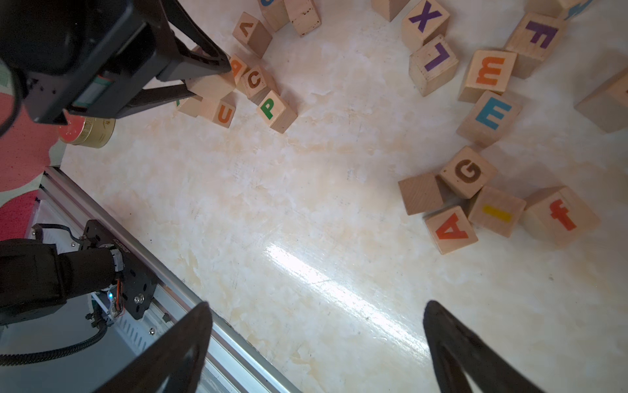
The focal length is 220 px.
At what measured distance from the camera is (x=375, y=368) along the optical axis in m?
0.222

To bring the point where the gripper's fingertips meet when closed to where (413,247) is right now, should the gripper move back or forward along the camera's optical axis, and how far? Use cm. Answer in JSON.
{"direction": "forward", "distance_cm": 12.1}

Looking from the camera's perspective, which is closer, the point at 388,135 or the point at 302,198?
the point at 388,135

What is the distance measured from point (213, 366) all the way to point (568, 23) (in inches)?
19.92

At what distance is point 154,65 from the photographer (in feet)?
0.372

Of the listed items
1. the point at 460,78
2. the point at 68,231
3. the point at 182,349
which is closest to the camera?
the point at 182,349

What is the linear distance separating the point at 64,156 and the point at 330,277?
23.35 inches

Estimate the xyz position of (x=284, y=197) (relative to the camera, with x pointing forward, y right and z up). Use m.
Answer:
(0.270, -0.037, -0.007)

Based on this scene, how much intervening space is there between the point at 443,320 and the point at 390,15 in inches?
10.35

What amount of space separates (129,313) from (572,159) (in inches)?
22.66

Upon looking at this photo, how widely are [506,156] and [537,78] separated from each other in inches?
2.62

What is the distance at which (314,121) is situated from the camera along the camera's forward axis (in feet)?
0.858

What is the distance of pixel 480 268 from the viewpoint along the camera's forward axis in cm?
19.5

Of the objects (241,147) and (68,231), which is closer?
(241,147)

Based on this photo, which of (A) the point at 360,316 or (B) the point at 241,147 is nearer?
(A) the point at 360,316

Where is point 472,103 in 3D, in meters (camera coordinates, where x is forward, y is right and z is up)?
(0.205, 0.148, 0.076)

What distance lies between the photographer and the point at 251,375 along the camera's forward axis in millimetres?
272

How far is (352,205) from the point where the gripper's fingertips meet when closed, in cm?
15.4

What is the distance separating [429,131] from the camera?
21.7 centimetres

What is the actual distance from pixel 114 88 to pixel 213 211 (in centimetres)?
21.0

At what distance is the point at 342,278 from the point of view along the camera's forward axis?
0.238m

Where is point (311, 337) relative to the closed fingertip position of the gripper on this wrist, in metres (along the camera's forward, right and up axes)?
(0.152, -0.004, -0.103)

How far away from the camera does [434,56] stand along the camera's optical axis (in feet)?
0.629

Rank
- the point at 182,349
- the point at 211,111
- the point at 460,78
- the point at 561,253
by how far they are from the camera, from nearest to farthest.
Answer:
1. the point at 182,349
2. the point at 561,253
3. the point at 460,78
4. the point at 211,111

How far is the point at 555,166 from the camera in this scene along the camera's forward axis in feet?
0.596

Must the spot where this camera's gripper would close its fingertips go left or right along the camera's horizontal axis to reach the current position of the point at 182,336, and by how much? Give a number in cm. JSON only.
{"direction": "left", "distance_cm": 4.8}

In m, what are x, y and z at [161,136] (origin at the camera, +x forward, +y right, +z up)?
(0.354, -0.247, 0.082)
